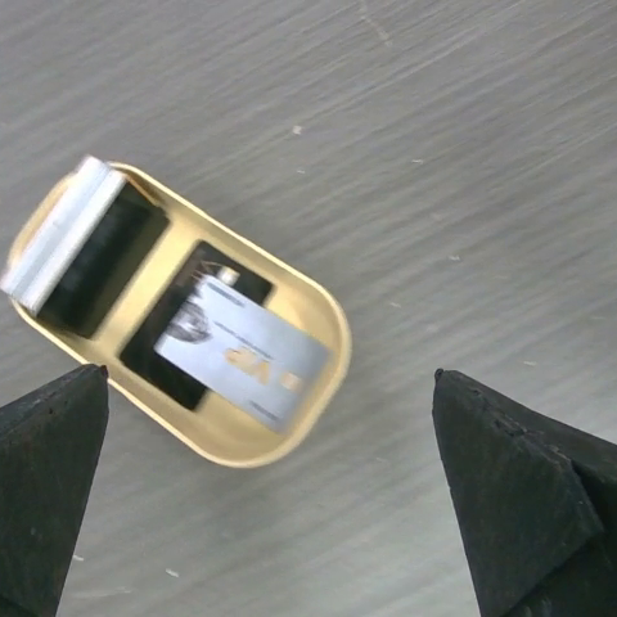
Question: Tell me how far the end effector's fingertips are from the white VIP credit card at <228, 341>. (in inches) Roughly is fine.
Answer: about 7 inches

